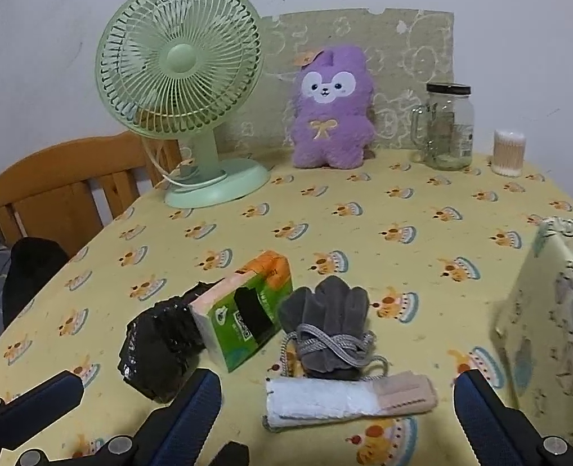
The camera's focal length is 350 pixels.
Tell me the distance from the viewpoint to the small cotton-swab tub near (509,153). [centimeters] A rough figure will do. Close to 47cm.
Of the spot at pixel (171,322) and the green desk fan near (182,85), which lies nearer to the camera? The spot at pixel (171,322), it seems.
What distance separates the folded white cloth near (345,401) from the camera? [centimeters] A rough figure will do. It's 16cm away.
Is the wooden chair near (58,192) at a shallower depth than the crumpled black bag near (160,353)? no
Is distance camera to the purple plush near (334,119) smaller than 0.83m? yes
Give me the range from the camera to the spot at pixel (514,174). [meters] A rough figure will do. The camera is 0.48m from the spot at pixel (514,174).
